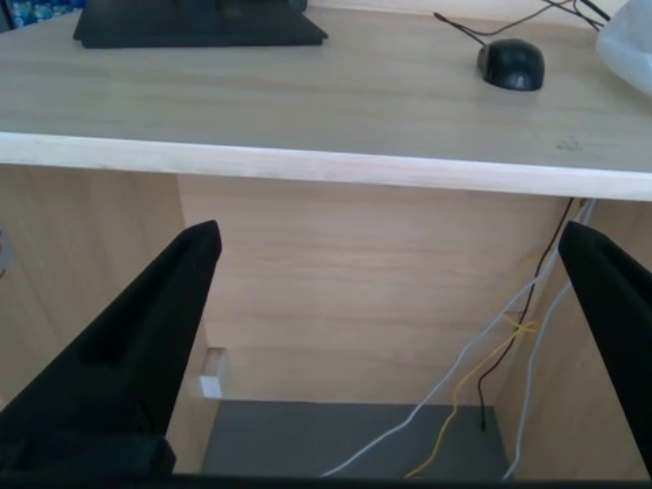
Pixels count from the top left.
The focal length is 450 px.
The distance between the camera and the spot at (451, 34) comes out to 48.2 centimeters.
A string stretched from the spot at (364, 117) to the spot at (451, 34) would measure 30.1 centimeters.
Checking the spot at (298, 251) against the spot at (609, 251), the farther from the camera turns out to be the spot at (298, 251).
